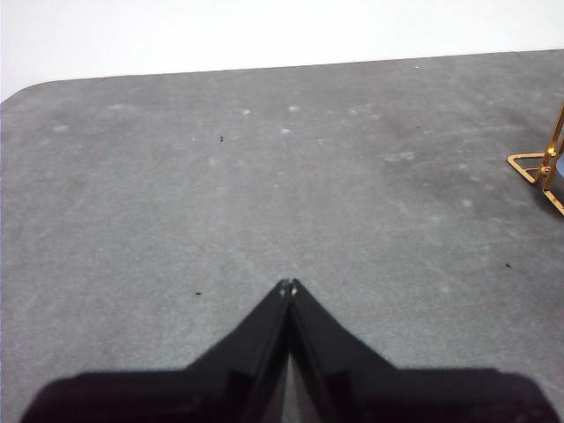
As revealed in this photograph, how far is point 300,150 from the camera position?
439mm

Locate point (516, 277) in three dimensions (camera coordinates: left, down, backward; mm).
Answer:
(-157, 45, -277)

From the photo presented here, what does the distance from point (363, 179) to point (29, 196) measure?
0.320 m

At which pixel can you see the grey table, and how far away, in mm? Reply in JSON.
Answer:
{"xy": [265, 176], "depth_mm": 397}

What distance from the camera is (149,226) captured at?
0.337m

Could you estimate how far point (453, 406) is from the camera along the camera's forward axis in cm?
5.2

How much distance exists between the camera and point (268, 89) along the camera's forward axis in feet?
1.973

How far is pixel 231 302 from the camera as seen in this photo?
0.879 feet

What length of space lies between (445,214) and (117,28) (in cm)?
59.0

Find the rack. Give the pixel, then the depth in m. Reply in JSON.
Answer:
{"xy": [542, 168], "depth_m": 0.353}

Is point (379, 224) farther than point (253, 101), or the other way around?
point (253, 101)

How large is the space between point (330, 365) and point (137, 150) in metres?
0.427

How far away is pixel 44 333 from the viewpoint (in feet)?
0.830

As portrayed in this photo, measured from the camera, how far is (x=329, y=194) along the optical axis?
368mm

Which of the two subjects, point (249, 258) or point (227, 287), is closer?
point (227, 287)

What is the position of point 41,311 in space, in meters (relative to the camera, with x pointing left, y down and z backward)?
(0.164, 0.066, -0.268)

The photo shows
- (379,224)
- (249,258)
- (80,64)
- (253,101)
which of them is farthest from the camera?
(80,64)

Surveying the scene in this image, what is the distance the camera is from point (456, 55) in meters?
0.693

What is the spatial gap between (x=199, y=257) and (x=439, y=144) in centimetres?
28.8
